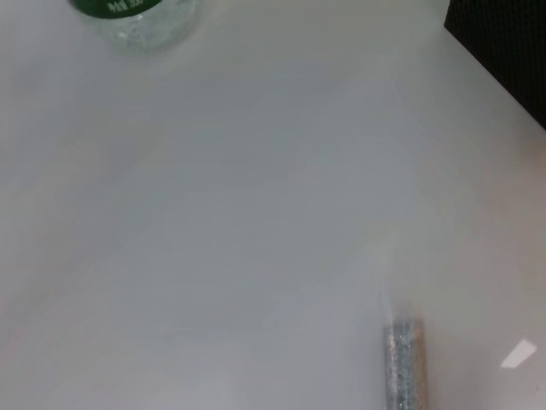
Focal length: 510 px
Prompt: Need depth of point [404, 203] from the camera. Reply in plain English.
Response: Estimated at 20.6 centimetres.

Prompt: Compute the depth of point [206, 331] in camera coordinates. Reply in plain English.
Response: That's 20.2 centimetres.

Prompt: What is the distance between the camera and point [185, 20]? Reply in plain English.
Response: It's about 22.4 centimetres away.

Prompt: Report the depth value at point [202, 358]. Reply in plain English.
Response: Depth: 20.0 centimetres.

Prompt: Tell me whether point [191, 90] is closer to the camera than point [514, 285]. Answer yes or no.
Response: No

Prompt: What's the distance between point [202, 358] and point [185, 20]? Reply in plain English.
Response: Looks like 14.1 centimetres.

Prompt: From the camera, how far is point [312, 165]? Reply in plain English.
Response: It's roughly 21.5 centimetres from the lens.

